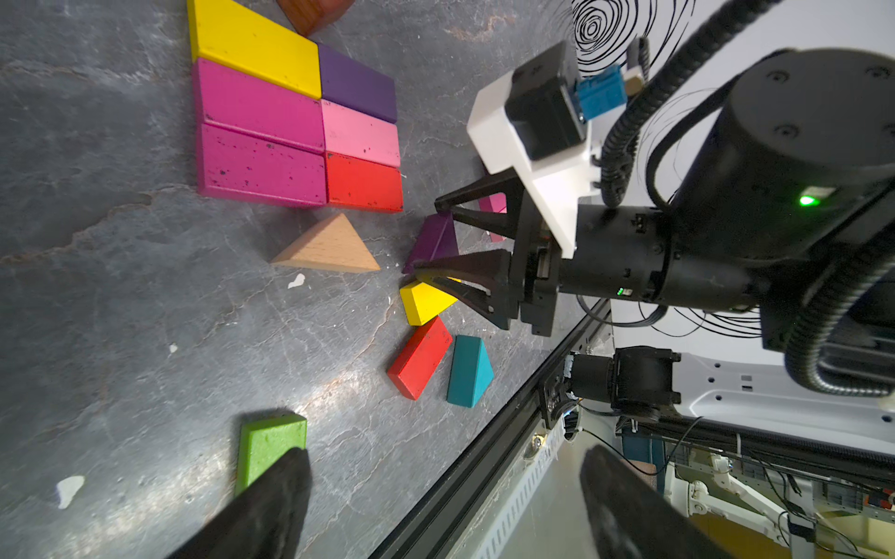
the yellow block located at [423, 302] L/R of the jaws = left
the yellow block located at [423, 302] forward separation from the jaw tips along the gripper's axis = 15.3 cm
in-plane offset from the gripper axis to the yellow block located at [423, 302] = 1.6 cm left / 3.7 cm down
